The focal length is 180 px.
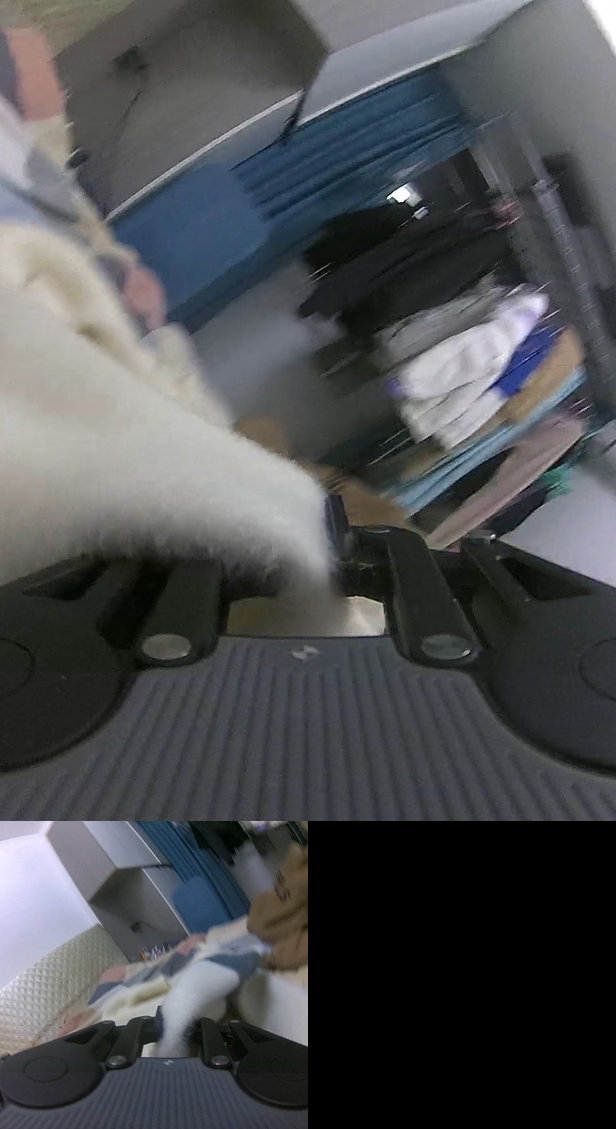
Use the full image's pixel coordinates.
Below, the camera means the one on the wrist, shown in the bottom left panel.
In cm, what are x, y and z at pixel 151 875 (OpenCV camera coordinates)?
(-4.5, -94.8, 148.2)

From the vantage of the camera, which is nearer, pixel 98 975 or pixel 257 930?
pixel 257 930

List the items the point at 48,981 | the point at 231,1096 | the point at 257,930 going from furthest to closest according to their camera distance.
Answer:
1. the point at 48,981
2. the point at 257,930
3. the point at 231,1096

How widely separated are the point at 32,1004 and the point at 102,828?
5.143 ft

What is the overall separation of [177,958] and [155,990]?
0.358 m

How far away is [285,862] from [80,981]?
131.0 centimetres

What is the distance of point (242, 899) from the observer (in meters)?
1.863

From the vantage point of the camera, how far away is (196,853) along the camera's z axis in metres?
1.750

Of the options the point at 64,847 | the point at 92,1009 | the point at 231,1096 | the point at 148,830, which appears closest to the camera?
the point at 231,1096

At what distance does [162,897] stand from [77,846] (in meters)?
0.962

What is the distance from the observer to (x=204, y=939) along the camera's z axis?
2.741 ft

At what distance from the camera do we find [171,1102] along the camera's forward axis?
39 millimetres

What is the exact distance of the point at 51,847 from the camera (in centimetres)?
123.2

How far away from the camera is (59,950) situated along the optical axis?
111.6 centimetres

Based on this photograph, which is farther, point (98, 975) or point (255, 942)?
point (98, 975)

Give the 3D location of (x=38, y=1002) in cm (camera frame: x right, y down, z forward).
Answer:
(-71.8, 17.5, 91.0)

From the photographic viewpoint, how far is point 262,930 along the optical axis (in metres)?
0.413

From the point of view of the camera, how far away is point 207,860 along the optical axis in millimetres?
1750

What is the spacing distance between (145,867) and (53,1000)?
1398 mm

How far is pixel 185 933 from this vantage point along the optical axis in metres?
1.625

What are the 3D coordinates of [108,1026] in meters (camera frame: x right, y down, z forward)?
(-0.024, 0.027, 0.086)

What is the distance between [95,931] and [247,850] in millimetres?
1977

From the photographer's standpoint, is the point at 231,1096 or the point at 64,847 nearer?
the point at 231,1096
